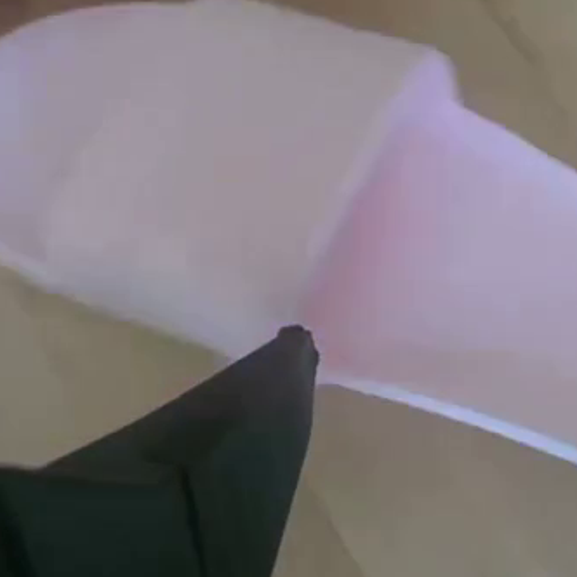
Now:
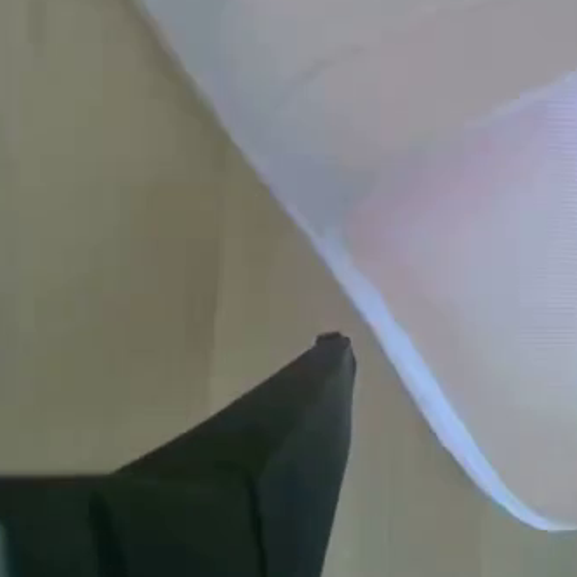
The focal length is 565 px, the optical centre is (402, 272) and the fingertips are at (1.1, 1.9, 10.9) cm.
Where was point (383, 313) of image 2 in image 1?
[421, 397]
